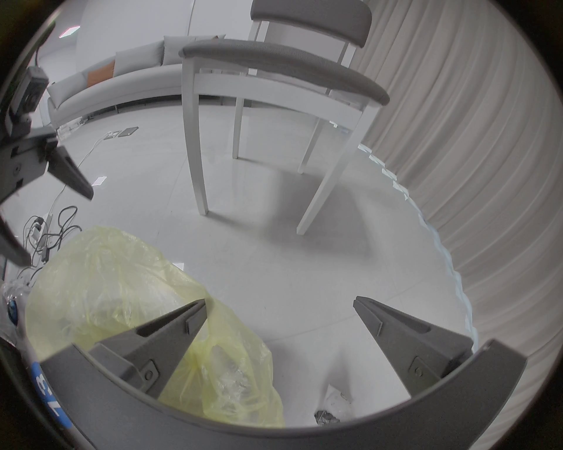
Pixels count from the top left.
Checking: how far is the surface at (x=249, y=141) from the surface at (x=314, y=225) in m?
0.656 meters
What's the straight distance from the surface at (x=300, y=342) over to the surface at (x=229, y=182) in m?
0.590 meters
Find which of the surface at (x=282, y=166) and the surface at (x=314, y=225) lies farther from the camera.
The surface at (x=282, y=166)
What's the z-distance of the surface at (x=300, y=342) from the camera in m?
0.315 meters
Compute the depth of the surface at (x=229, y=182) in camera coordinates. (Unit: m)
0.582 meters
